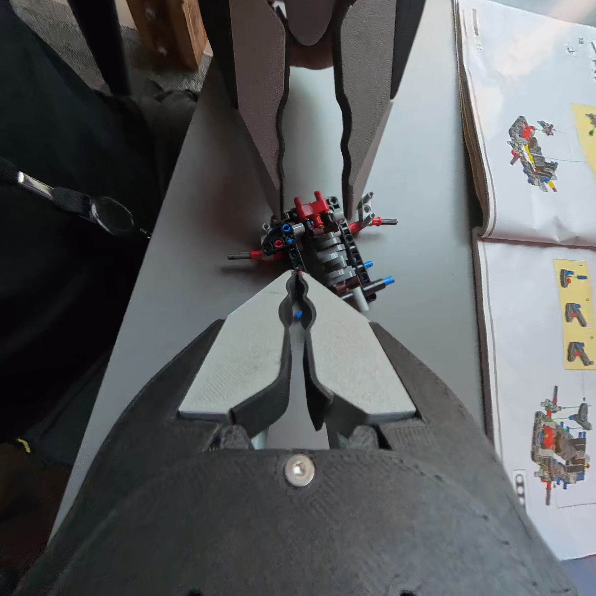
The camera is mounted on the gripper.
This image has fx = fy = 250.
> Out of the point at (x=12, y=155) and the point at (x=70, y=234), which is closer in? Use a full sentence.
In the depth comparison of the point at (x=12, y=155) and the point at (x=70, y=234), the closer one is the point at (x=12, y=155).
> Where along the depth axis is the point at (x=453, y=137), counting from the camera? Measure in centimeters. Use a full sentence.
The distance between the lens and the point at (x=453, y=137) is 23.6 cm.
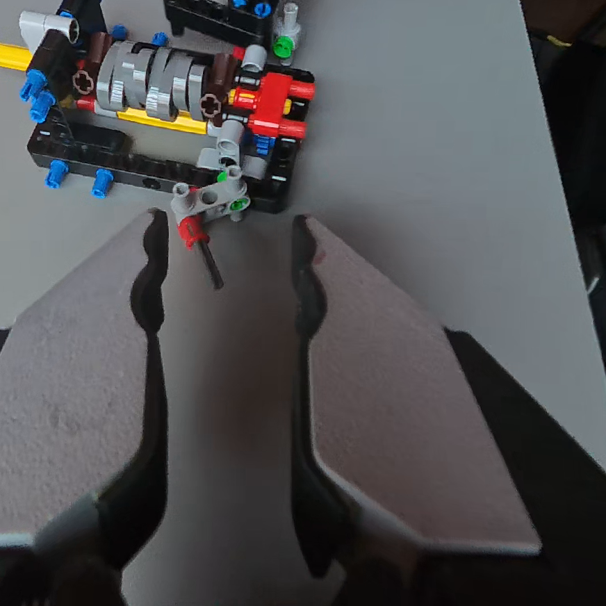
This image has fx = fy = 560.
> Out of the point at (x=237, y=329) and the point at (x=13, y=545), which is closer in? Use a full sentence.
In the depth comparison of the point at (x=237, y=329) and the point at (x=13, y=545), the closer one is the point at (x=13, y=545).
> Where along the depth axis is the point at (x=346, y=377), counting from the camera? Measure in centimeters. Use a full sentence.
The distance between the lens and the point at (x=346, y=377) is 8.7 cm.
